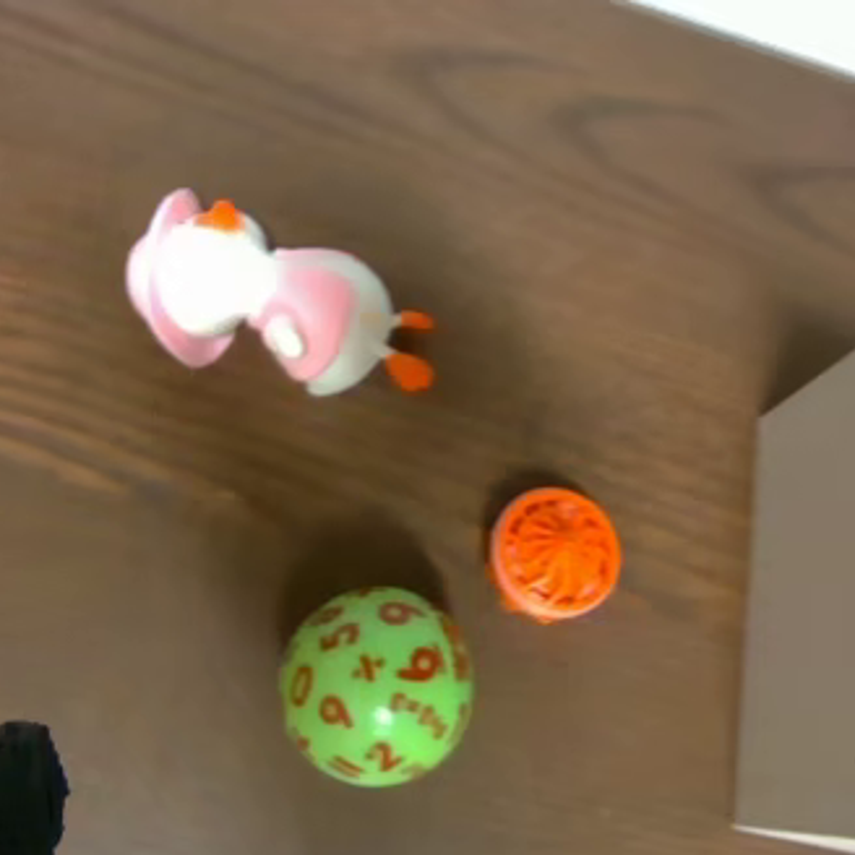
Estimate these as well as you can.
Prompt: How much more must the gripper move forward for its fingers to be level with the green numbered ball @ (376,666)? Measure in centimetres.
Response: 14.0 cm

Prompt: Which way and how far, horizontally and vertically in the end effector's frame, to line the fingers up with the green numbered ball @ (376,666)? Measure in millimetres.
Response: Left: 22 mm, down: 99 mm

